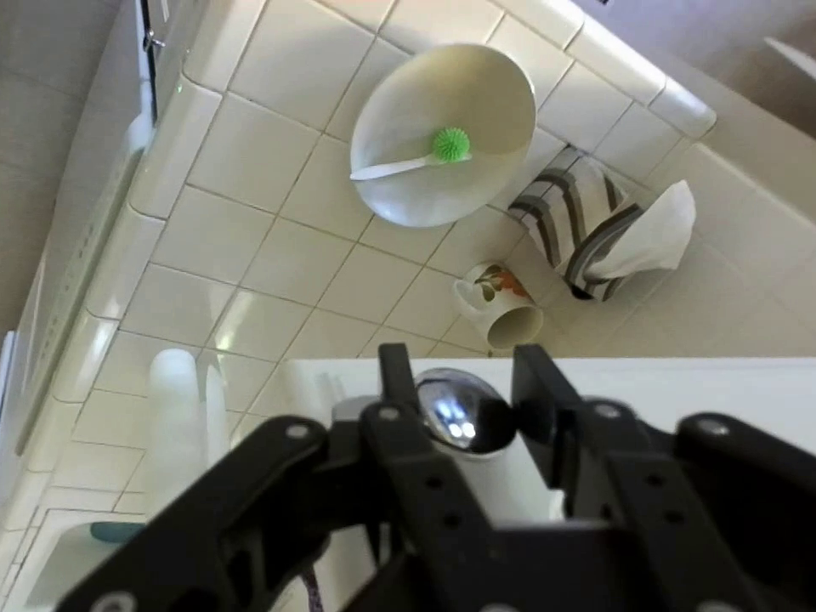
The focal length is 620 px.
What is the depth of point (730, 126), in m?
0.793
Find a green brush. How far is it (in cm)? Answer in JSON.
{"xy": [450, 145], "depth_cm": 69.4}
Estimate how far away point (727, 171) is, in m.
0.780
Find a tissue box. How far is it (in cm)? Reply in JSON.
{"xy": [561, 212], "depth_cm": 73.9}
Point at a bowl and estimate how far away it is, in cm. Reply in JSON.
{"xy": [392, 199], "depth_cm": 72.1}
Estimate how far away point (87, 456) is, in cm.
91.7
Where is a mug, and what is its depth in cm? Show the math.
Location: (497, 297)
Edge pixels: (474, 325), (523, 288)
Apparent size = sqrt((523 - 474)^2 + (325 - 288)^2) = 61 px
Physical size: about 8.1 cm
Distance = focal length * physical size / apparent size = 620 * 8.1 / 61 = 82.3 cm
